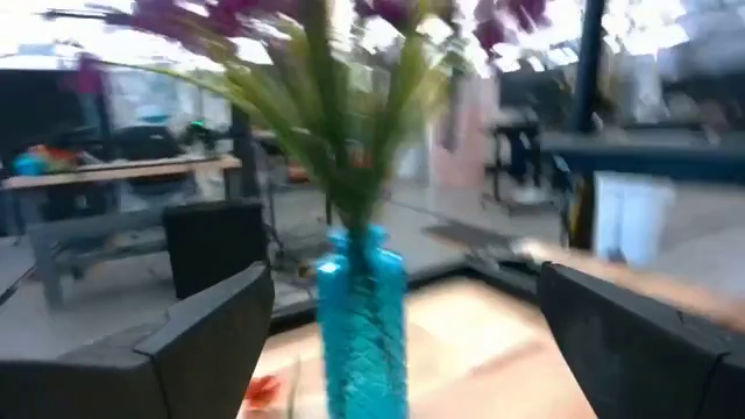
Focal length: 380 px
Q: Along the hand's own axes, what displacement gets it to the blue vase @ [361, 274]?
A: left: 0.7 inches, down: 1.8 inches and forward: 3.4 inches
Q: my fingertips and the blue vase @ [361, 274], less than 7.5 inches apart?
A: yes
